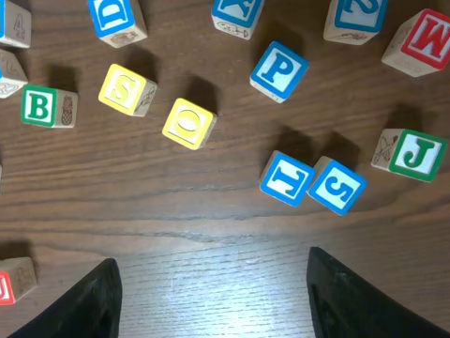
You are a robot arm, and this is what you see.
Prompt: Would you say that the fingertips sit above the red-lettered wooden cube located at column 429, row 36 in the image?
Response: no

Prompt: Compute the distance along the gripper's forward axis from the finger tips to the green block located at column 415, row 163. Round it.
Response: approximately 11 cm

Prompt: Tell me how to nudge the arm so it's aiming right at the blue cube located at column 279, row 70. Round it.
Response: 5 cm right, 4 cm up

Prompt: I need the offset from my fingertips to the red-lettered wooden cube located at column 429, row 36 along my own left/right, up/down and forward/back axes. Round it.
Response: 14 cm right, 7 cm up, 14 cm forward

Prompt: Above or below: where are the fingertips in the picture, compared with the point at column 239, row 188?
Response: below

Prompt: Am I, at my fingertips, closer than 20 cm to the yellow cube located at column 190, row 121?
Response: yes

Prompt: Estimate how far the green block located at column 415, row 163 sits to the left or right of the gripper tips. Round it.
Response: 14 cm right

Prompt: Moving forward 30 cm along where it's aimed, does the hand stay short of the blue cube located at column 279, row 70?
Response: no

